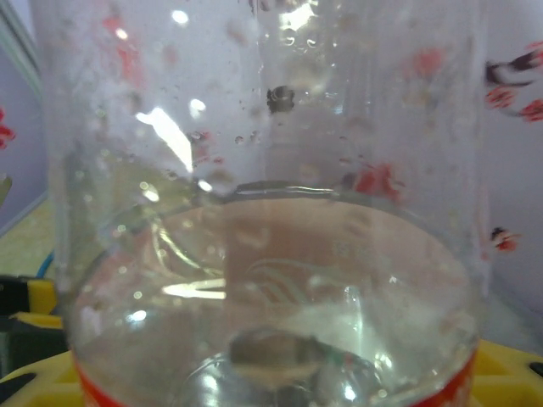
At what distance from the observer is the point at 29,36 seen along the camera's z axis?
0.534m

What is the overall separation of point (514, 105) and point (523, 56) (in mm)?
43

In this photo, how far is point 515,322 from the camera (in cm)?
43.0

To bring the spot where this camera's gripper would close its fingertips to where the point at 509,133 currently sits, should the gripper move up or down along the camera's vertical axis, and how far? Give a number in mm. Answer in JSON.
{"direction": "up", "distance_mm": 103}

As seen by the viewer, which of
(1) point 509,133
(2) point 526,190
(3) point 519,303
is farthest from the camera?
(3) point 519,303

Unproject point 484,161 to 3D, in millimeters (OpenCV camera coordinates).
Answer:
(219, -44, 340)

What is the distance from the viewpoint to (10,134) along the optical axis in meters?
0.586

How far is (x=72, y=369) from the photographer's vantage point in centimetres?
6.6

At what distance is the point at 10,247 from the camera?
0.540 m

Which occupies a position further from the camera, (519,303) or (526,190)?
(519,303)

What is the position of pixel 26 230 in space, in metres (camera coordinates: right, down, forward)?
(-0.425, 0.045, 0.562)

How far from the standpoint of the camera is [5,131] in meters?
0.578

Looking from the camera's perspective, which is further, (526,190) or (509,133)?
(526,190)

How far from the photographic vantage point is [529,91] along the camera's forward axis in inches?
10.88

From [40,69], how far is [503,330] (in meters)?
0.822

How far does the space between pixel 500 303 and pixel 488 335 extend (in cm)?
5.4

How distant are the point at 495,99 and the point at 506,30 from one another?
59 mm

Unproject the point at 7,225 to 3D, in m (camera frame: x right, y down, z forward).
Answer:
(-0.508, 0.042, 0.622)

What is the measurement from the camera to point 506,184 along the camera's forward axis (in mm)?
343

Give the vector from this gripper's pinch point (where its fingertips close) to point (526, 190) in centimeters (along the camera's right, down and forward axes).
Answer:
(25.9, -5.1, 24.5)

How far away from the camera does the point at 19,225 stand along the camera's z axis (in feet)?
1.864

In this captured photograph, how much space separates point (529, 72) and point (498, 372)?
301 millimetres

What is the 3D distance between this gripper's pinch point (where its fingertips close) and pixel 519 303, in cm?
49.5

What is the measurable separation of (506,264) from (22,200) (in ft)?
2.710

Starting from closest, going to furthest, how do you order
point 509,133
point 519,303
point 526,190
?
point 509,133
point 526,190
point 519,303
